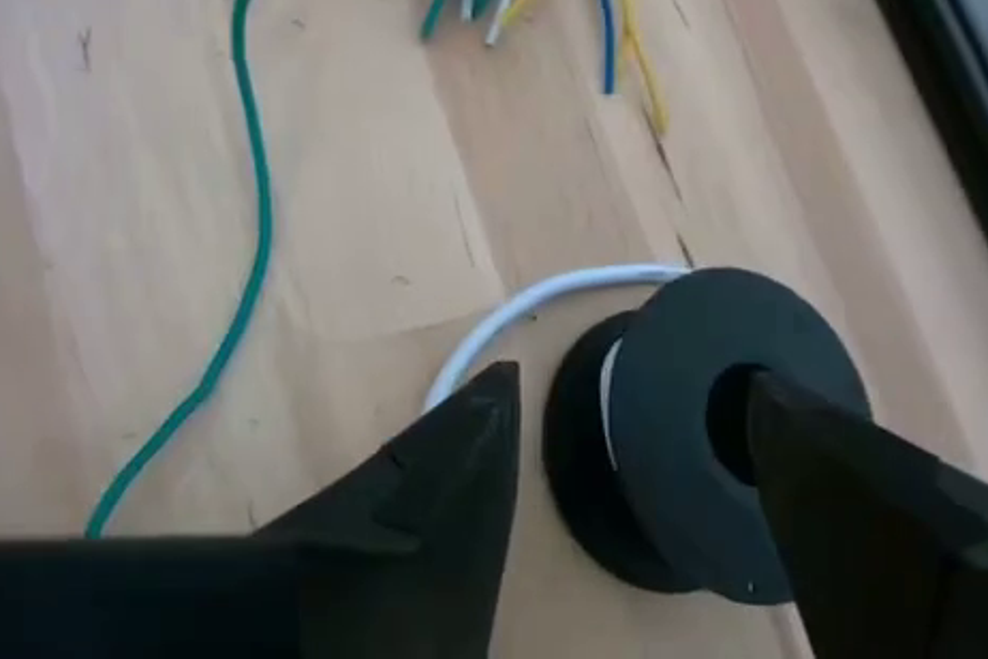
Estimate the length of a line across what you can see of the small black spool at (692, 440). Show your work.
Physical size ≈ 7.2 cm
Endpoints: (631, 583), (763, 277)
Size in the image = √((763 - 631)² + (583 - 277)²) = 333 px
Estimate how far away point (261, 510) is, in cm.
13.0
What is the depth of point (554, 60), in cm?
19.1
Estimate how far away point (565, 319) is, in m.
0.168
